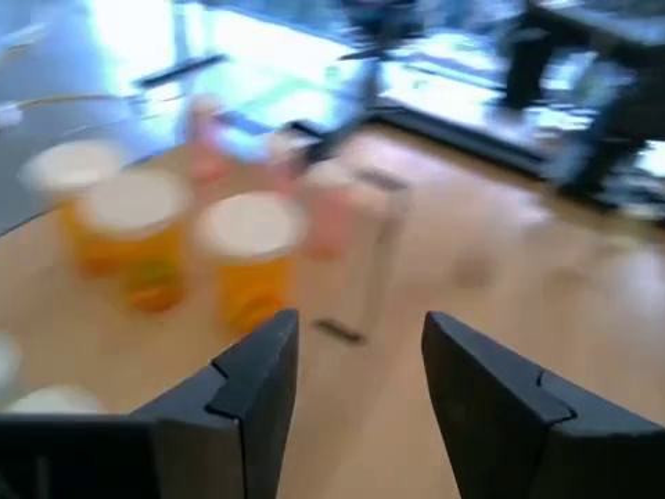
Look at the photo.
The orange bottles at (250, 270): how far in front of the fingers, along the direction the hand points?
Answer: 11.0 centimeters in the pointing direction.
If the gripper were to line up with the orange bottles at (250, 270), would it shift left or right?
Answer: Left!
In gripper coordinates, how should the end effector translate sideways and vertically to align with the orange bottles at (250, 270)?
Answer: Shift 4.6 centimeters left and 2.8 centimeters down.
